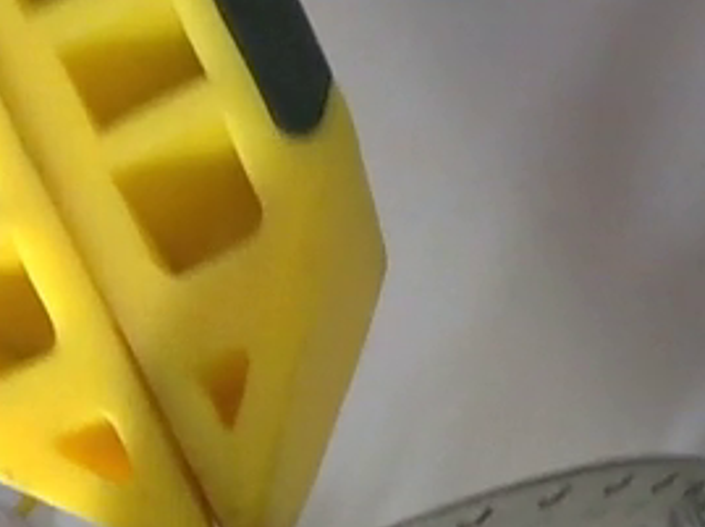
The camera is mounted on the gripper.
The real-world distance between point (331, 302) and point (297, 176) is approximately 0.5 inches.
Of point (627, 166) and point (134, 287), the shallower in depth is point (134, 287).
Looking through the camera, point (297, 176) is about 3.4 inches away.
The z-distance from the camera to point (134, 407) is 3.3 inches.
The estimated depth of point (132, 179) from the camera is 3.4 inches.
